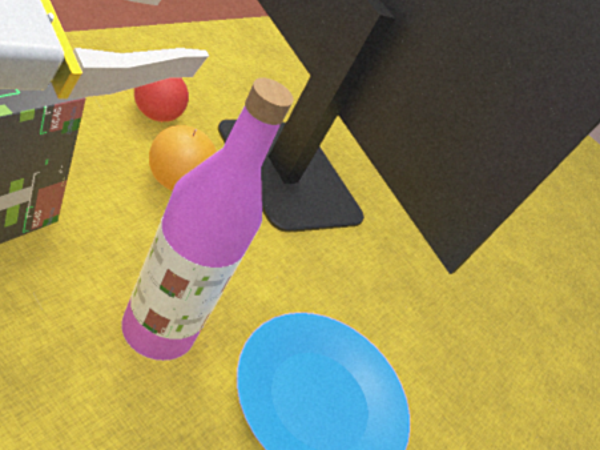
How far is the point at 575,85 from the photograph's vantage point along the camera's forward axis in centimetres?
52.6

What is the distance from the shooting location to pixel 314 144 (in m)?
0.805

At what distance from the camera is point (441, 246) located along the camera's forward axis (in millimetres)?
657

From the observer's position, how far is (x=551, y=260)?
41.42 inches

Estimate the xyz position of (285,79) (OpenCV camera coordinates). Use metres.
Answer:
(-0.026, -0.260, 1.070)

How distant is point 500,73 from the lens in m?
0.585

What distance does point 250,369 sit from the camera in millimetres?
597

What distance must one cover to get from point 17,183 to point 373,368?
418 millimetres

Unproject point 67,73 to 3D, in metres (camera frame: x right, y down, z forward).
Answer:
(-0.116, -0.075, 0.302)

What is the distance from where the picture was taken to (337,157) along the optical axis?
0.970 m

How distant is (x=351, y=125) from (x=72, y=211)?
1.157 ft

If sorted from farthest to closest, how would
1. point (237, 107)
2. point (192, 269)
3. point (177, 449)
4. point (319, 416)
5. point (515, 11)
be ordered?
1. point (237, 107)
2. point (319, 416)
3. point (515, 11)
4. point (177, 449)
5. point (192, 269)

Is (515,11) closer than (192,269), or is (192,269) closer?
(192,269)

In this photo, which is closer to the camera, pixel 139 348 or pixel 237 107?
pixel 139 348

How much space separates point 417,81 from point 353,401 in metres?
0.366

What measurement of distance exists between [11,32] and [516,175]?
458mm

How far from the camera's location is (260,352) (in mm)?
619
